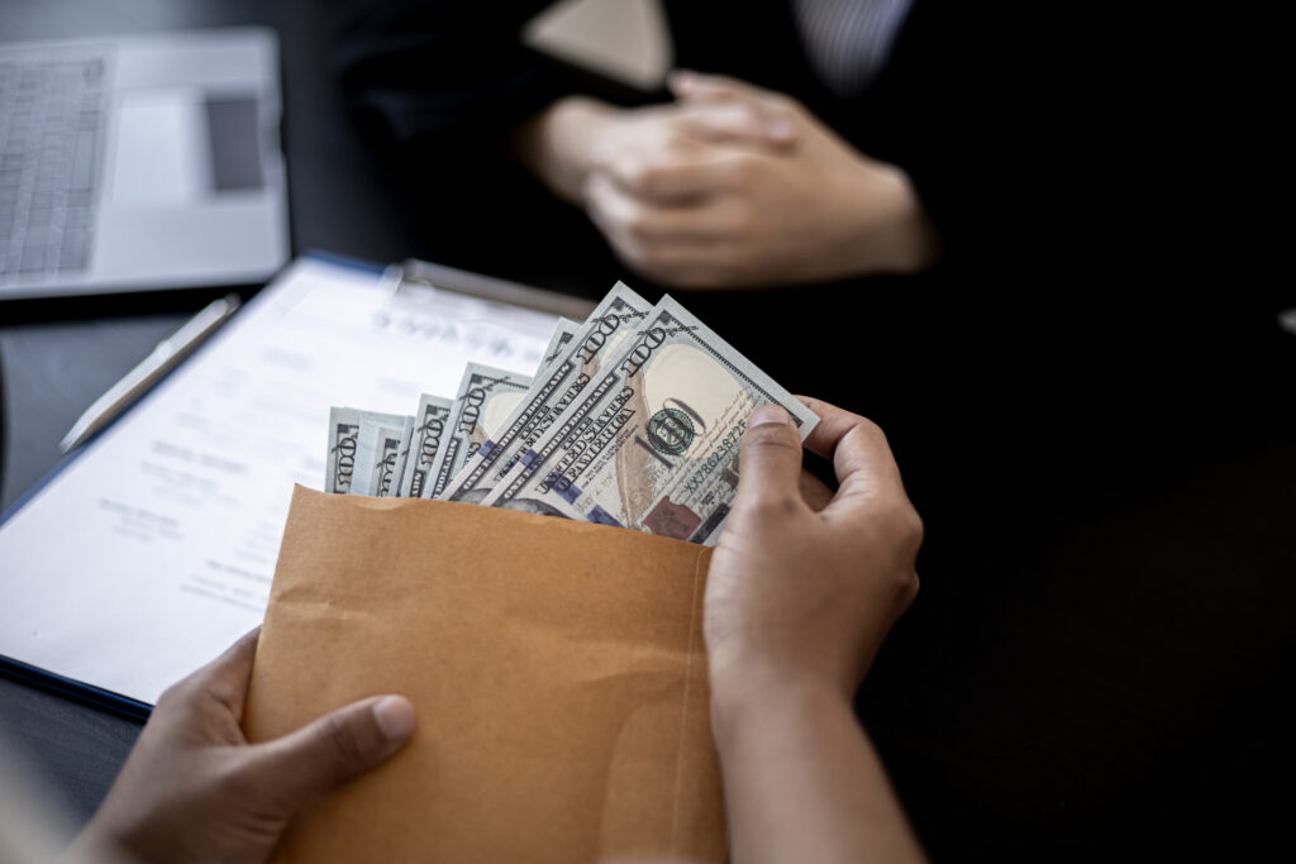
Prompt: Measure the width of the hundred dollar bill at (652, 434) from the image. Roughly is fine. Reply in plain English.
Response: Somewhere near 7 cm.

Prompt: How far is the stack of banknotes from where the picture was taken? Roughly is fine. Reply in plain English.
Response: 32 cm, roughly.

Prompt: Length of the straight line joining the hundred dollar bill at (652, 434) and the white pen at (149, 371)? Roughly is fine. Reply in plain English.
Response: I get 29 cm.

